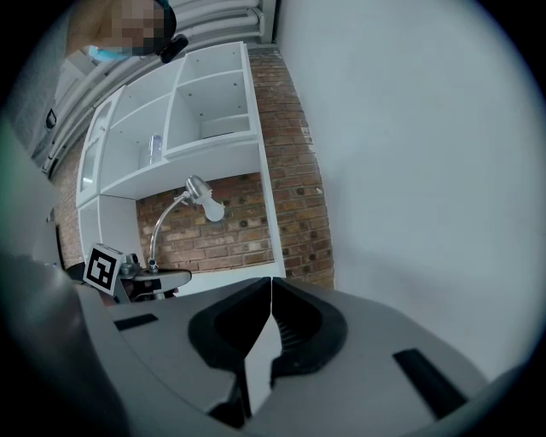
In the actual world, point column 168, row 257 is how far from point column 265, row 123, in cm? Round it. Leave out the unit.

92

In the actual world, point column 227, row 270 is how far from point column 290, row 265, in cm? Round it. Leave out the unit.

31

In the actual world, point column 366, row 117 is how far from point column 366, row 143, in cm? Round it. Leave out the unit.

8

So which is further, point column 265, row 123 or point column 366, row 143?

point column 265, row 123

